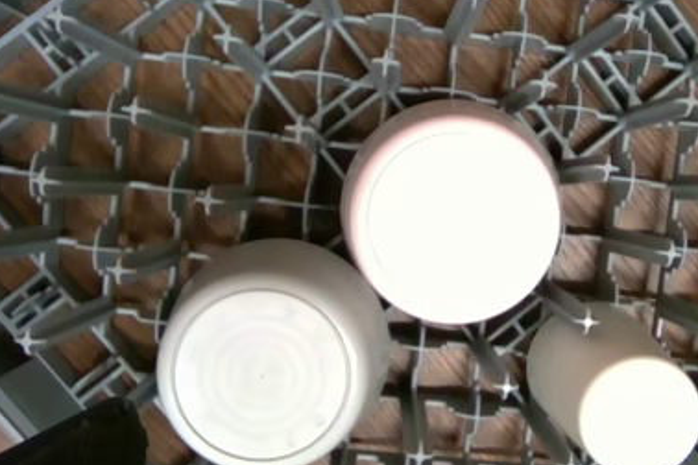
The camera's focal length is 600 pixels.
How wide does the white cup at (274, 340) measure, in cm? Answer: 10.2
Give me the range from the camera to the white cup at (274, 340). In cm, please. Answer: 27.8
